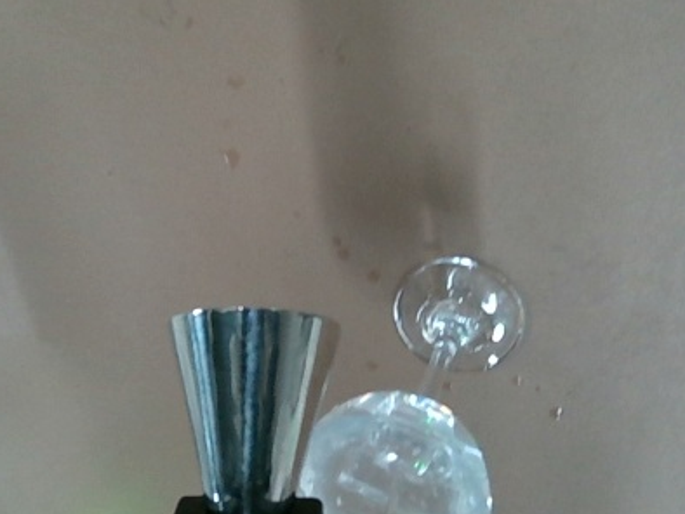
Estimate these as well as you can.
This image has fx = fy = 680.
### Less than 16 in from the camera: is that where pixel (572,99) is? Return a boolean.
True

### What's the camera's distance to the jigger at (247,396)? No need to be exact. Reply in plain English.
The jigger at (247,396) sits 5 in from the camera.

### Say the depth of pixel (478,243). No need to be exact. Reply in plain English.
In this image, the depth of pixel (478,243) is roughly 14 in.

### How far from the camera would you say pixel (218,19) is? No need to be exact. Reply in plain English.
The distance from the camera to pixel (218,19) comes out to 13 in.

